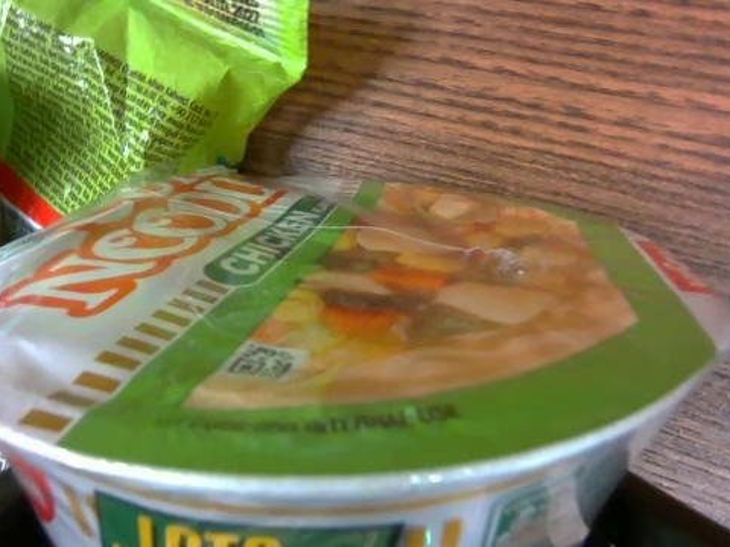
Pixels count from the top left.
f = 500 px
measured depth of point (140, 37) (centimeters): 10
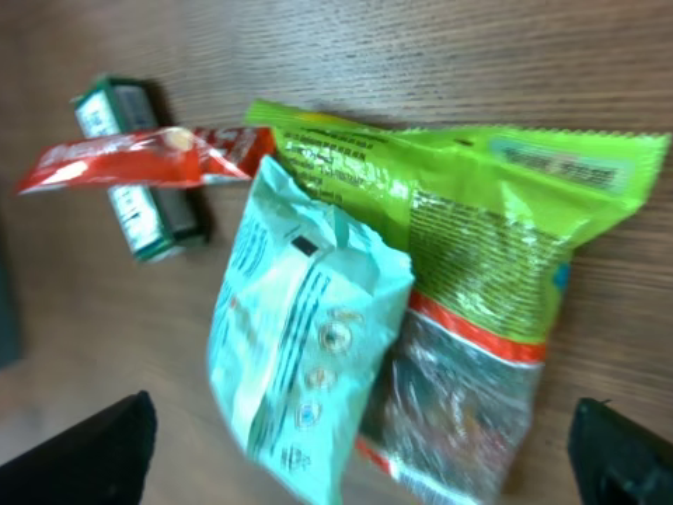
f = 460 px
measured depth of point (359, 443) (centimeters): 20
